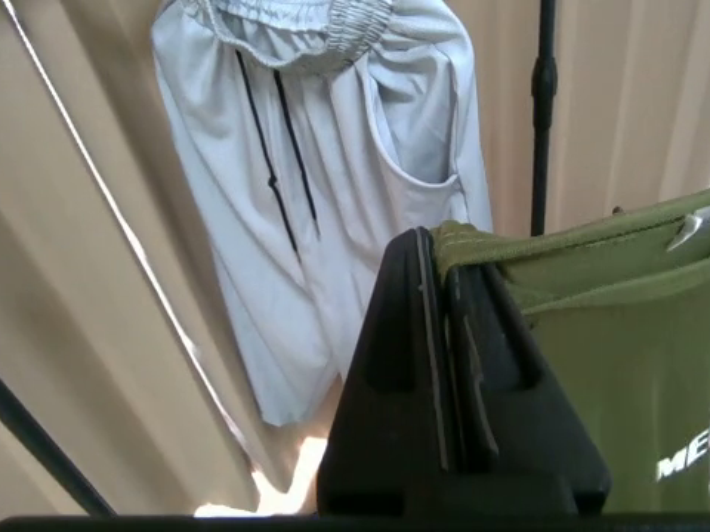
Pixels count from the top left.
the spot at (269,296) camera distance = 75.4 centimeters
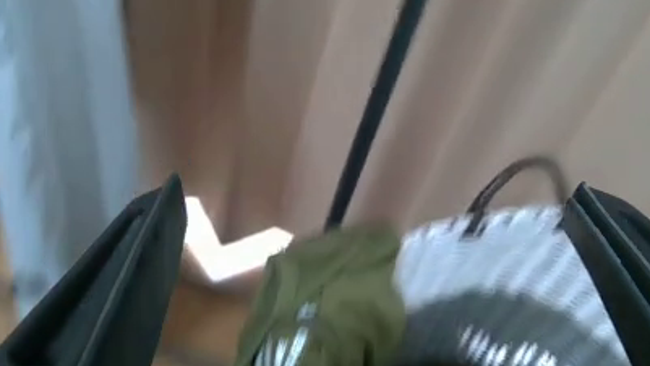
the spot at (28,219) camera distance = 47.7 centimeters
